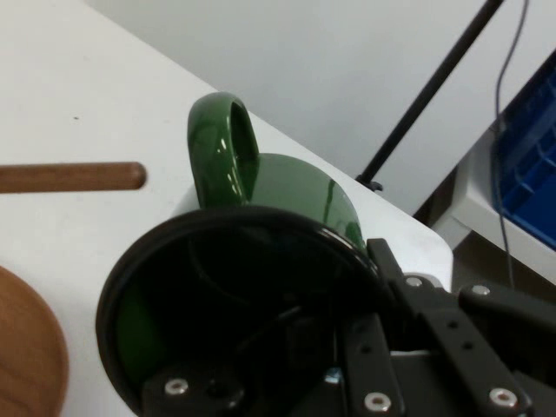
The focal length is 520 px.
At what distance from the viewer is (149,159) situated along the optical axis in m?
0.469

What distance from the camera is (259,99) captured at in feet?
3.292

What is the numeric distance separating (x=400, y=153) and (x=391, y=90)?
12.1 centimetres

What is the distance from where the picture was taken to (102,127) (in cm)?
47.1

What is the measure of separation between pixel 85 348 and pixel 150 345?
6.73 inches

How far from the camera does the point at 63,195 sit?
39.0 cm

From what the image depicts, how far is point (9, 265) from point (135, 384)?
0.214m

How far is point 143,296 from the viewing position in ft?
0.530

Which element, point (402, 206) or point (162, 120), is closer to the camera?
point (162, 120)

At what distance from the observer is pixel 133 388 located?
0.502ft

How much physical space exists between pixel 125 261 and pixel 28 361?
0.172 metres

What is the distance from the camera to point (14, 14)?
21.25 inches

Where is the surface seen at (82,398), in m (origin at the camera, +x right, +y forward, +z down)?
(-0.107, 0.290, 0.104)

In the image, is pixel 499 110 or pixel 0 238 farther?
pixel 499 110

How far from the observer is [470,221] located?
3.464ft

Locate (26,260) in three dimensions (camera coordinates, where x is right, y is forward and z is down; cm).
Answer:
(-16.0, 33.6, 3.3)

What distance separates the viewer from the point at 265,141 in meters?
0.598

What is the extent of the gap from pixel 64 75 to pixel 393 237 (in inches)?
14.74

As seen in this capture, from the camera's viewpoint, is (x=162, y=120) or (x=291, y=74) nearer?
(x=162, y=120)

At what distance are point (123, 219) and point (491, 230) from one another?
33.46 inches

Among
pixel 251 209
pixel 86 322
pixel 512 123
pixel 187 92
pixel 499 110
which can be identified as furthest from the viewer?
pixel 512 123

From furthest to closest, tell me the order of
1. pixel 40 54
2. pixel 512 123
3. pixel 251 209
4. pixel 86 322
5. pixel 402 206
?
pixel 512 123 > pixel 402 206 > pixel 40 54 > pixel 86 322 > pixel 251 209

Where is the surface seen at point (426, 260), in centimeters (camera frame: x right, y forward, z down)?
(16.2, 57.7, 5.7)
